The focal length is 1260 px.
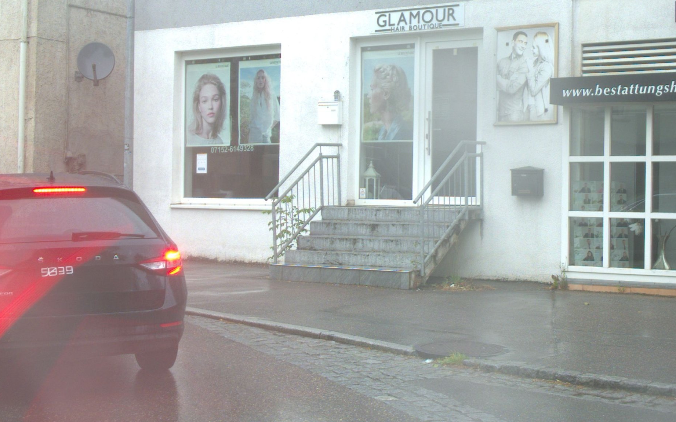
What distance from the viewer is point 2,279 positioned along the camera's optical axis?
318 inches

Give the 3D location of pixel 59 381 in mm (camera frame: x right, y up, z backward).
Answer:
(-1806, -1101, -8149)

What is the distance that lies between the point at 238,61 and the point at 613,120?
6.10 metres

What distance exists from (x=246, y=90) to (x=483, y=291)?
326 inches

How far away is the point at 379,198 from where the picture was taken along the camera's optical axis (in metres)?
17.8

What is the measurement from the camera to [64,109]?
22.1m

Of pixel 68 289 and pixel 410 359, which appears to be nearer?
pixel 68 289

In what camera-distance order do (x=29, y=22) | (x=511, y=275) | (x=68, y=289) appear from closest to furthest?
(x=68, y=289), (x=511, y=275), (x=29, y=22)

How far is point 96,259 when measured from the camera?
8.20m

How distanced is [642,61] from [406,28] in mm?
3387

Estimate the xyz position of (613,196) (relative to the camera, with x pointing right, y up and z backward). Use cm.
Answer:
(333, 17, -1521)

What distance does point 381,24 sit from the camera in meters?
17.5

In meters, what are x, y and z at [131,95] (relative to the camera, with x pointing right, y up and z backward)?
(-3.89, 2.17, -23.74)

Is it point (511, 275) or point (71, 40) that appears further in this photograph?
point (71, 40)

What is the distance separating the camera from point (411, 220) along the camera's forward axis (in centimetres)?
1640

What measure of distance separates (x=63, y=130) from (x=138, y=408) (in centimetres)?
1463

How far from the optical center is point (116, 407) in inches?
329

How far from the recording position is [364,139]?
17.7 meters

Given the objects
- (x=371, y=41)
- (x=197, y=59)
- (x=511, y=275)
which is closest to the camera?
(x=511, y=275)

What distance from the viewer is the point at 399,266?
51.1 feet

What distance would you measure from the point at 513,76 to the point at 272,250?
182 inches

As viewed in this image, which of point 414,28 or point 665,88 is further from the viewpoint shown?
point 414,28

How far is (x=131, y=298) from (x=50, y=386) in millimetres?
761
